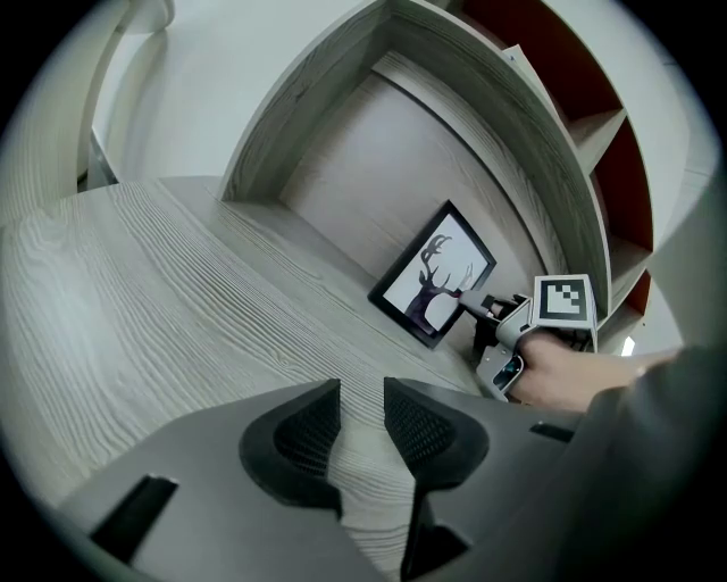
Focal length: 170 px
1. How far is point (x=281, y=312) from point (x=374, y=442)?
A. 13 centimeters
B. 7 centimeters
A
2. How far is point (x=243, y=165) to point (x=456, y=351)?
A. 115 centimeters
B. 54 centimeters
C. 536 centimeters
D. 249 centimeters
B
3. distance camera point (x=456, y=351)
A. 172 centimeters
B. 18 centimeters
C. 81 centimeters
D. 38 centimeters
D
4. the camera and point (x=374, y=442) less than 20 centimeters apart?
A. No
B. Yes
B
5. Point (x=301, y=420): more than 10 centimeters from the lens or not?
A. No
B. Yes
A
